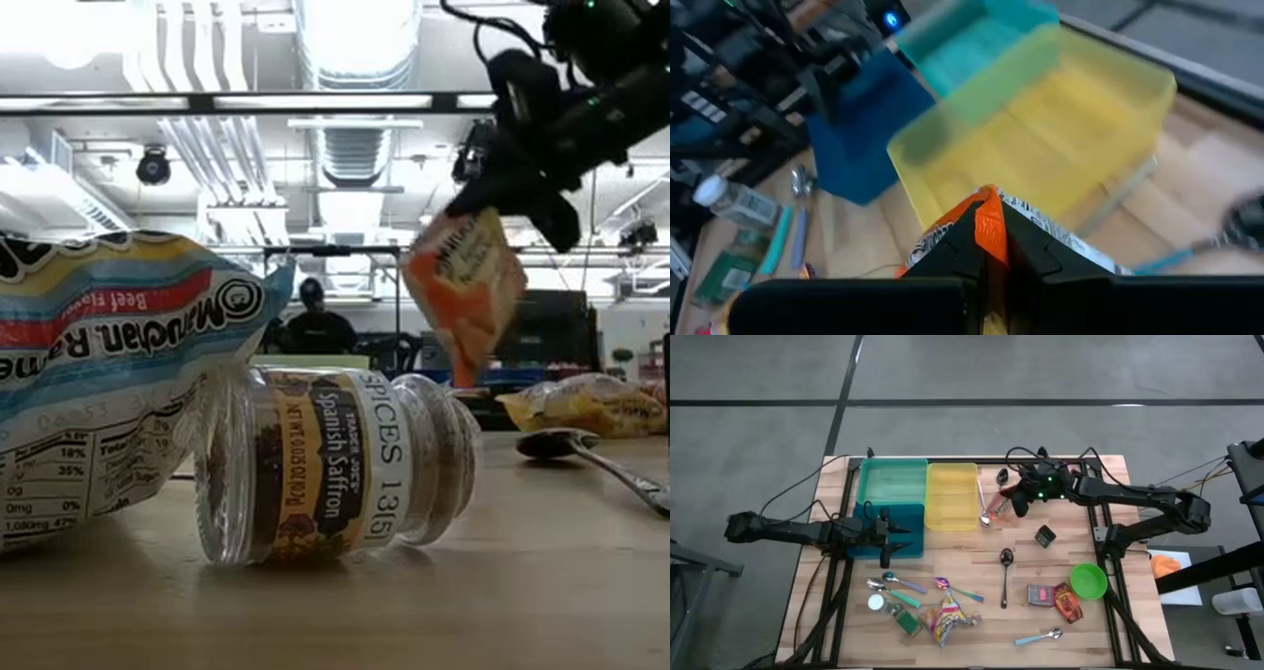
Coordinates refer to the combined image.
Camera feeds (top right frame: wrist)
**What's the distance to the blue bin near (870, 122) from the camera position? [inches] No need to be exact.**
21 inches

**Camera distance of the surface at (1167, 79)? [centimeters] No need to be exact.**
25 centimeters

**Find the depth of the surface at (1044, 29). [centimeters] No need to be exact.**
36 centimeters

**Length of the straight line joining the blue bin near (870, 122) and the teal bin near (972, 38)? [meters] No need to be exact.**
0.24 meters

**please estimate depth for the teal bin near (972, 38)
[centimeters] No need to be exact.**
55 centimeters

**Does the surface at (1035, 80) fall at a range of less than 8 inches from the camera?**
No

